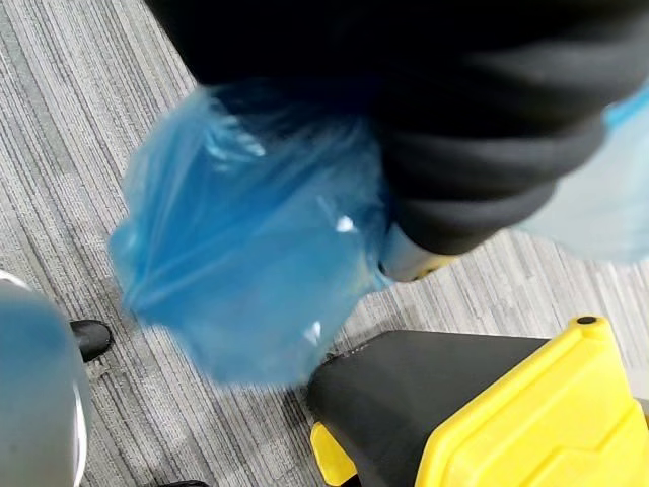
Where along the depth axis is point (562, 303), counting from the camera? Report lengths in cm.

about 110.1 cm

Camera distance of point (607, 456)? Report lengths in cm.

about 29.8 cm

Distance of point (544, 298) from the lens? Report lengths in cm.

about 105.1 cm

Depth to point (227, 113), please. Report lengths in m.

about 0.081 m

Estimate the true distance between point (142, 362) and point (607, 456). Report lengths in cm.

about 65.2 cm

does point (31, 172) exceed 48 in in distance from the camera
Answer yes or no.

no

